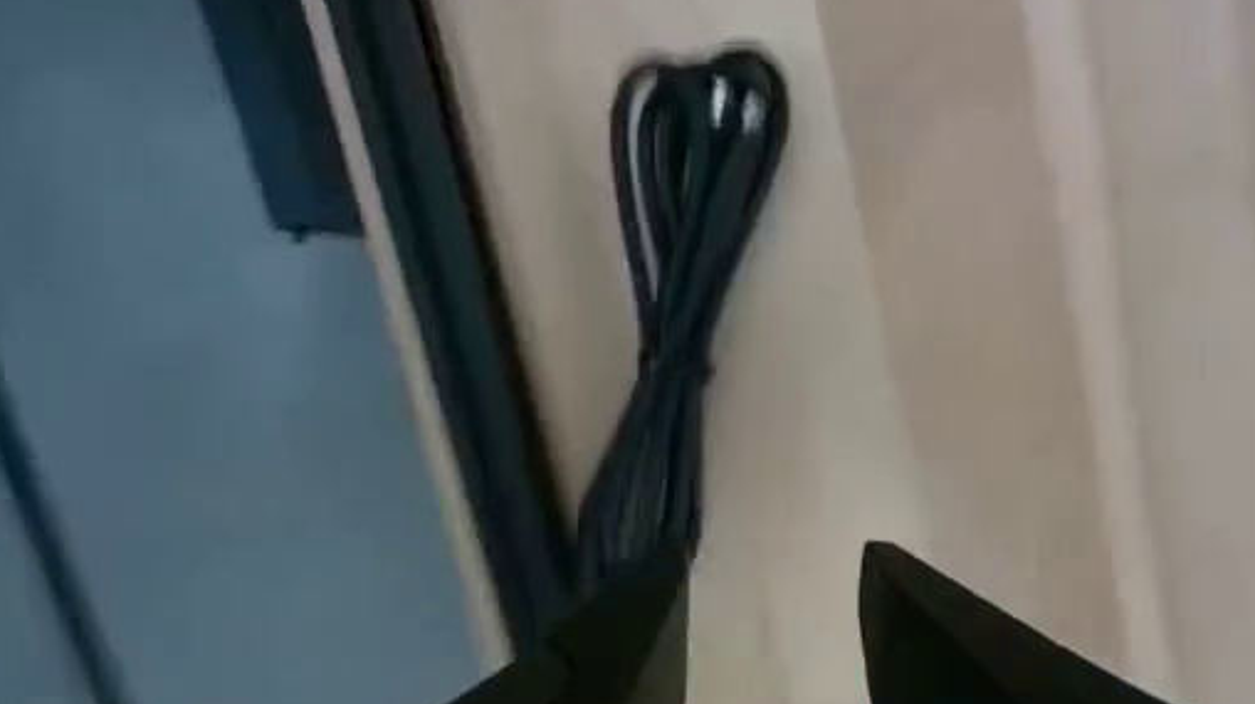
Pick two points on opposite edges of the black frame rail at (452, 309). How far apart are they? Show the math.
Physical size: about 2.5 cm
Edge pixels: (417, 320), (502, 296)
Apparent size = sqrt((502 - 417)^2 + (320 - 296)^2) = 88 px
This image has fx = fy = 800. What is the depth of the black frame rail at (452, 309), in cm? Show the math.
Depth = focal length * physical size / apparent size = 800 * 2.5 / 88 = 22.7 cm
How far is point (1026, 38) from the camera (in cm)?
19.7
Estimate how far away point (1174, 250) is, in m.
0.201
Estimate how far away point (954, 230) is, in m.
0.209
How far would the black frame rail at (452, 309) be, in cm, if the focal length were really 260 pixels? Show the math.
Depth = focal length * physical size / apparent size = 260 * 2.5 / 88 = 7.4 cm
